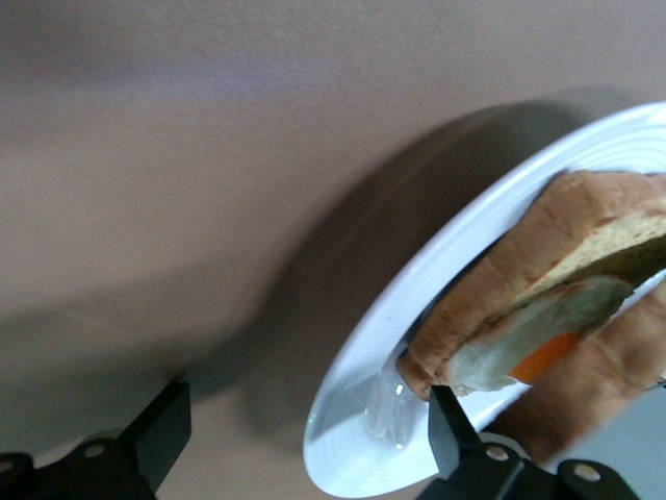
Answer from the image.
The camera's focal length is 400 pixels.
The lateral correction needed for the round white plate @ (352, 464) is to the right.
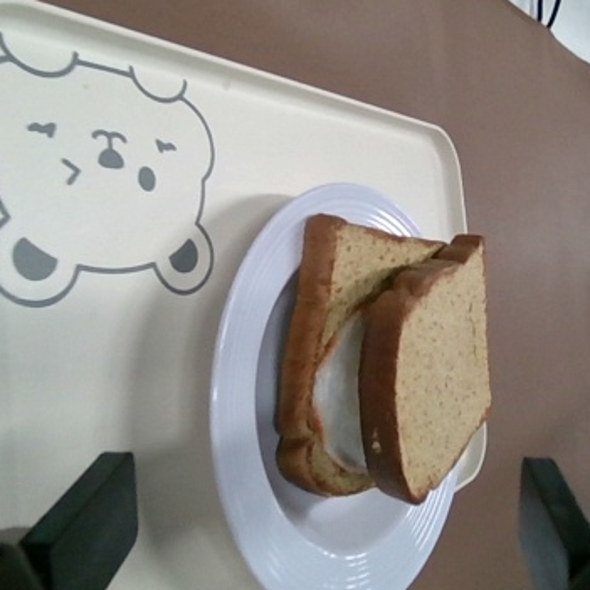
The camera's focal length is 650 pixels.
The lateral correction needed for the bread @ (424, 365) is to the right.
